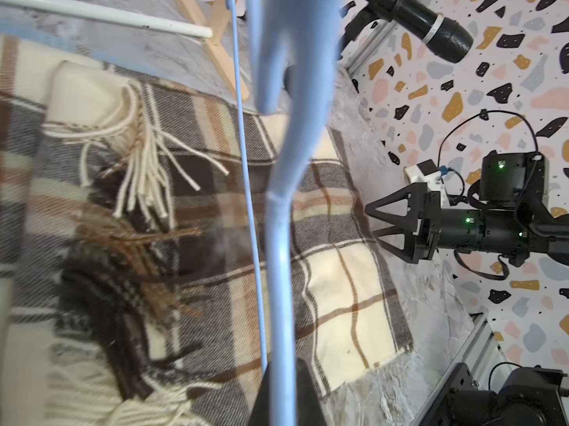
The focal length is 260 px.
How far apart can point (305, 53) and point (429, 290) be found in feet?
1.871

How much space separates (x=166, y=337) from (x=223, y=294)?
5.5 centimetres

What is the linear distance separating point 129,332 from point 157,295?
0.091ft

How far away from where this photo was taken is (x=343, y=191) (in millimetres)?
409

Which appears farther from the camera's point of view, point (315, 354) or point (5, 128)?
point (315, 354)

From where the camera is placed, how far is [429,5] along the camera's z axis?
0.656 metres

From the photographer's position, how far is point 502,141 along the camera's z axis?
22.78 inches

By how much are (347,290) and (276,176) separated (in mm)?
281

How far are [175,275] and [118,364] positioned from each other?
0.213ft

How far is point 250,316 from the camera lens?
241 millimetres

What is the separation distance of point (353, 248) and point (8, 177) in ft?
1.168

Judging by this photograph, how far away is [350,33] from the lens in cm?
45.6

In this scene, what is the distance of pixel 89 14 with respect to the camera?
30.7 centimetres

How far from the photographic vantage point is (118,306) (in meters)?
0.178

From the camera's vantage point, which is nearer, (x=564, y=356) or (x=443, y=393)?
(x=443, y=393)

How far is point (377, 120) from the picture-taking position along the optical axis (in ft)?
2.541

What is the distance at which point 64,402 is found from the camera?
15.8 cm

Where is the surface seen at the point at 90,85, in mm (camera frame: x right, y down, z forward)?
(-172, -106, 241)

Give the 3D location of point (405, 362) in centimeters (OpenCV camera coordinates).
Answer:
(18.8, 21.7, 39.2)

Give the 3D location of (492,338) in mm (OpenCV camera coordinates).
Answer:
(487, 276, 592)

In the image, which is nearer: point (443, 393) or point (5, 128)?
point (5, 128)

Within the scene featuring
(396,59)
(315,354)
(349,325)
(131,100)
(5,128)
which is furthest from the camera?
(396,59)

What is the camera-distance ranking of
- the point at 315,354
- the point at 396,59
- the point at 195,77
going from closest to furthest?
the point at 315,354 < the point at 195,77 < the point at 396,59
